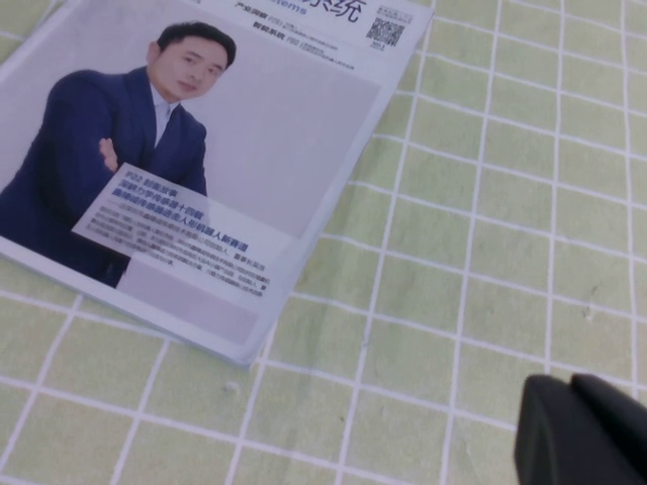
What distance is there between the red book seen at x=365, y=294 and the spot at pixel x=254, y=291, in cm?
I can't spot any red book.
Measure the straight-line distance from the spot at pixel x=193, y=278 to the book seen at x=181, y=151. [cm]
That's roughly 8.2 cm.
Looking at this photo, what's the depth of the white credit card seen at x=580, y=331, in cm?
This photo doesn't show any white credit card.
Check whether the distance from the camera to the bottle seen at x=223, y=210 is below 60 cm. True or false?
I don't see a bottle.
